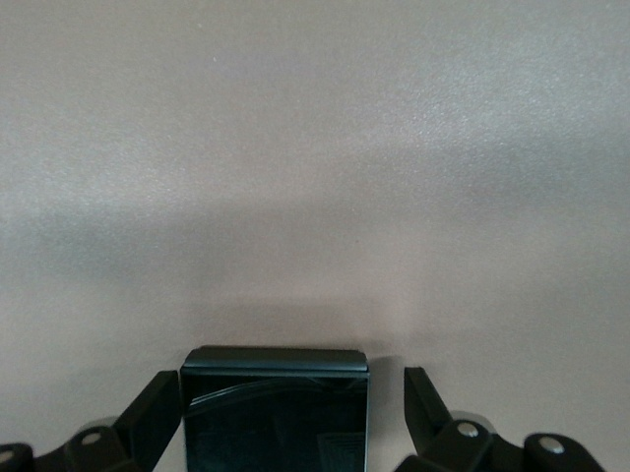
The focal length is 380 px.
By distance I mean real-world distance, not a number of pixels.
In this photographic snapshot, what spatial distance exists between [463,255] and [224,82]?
11.5 centimetres

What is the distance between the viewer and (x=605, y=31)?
0.140 metres

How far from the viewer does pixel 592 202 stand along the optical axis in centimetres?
14.8

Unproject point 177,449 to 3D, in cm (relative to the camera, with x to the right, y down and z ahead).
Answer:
(-6.0, 9.2, 16.3)

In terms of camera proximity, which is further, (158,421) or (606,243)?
(606,243)

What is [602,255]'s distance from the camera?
15.1 cm

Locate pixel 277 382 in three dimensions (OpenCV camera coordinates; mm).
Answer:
(-15, 54, 141)

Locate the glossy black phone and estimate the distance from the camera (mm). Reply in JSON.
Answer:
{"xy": [276, 413], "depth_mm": 142}

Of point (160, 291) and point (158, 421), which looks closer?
point (158, 421)

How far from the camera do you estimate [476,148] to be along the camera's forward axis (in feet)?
0.480

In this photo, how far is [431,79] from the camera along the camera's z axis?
143 millimetres

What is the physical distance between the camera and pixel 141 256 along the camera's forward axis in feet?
0.505

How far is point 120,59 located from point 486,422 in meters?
0.208

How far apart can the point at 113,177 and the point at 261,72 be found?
2.80 inches

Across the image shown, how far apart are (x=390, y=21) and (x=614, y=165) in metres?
0.103

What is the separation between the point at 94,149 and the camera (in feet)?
0.487

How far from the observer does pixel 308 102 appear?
0.145 meters
